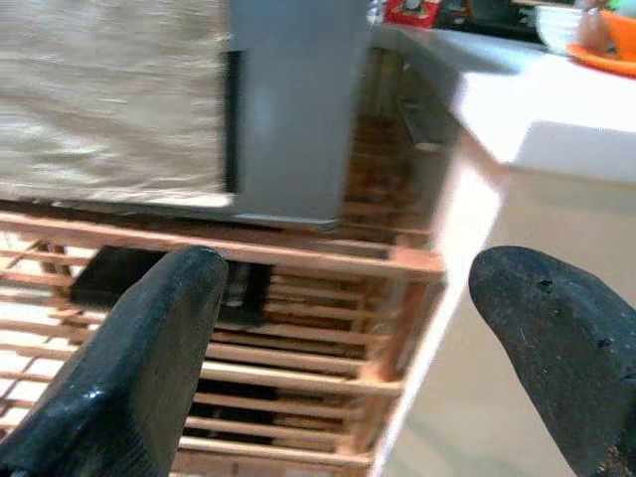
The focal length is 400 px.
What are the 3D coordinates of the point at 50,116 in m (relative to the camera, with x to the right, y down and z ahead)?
(-0.215, -0.095, 0.316)

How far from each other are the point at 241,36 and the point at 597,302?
0.284 m

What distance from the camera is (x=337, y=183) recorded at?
34.9cm

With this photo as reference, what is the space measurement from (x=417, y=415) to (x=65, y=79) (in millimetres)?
493

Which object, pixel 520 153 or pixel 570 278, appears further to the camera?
pixel 520 153

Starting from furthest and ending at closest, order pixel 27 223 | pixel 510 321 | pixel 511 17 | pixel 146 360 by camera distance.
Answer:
pixel 511 17
pixel 27 223
pixel 510 321
pixel 146 360

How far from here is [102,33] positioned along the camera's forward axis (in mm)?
282

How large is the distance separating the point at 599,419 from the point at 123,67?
0.335 m

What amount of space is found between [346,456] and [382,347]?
0.895 ft

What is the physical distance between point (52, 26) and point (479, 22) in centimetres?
87.0

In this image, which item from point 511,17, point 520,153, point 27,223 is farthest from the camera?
point 511,17

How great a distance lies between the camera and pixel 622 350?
0.200 ft

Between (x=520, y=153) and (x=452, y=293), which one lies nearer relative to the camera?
(x=520, y=153)

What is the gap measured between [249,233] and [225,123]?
106mm

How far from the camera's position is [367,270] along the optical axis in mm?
386

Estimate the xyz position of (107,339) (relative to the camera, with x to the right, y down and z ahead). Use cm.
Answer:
(-3.3, 1.6, 6.2)

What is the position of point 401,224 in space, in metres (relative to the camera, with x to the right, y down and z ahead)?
(0.089, -0.014, 0.446)

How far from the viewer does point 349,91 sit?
0.307 m

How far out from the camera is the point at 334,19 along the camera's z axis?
280 mm

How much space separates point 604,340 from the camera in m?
0.063

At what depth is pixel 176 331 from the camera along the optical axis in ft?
0.230

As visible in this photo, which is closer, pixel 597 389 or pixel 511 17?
pixel 597 389

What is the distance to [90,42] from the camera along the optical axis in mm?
286
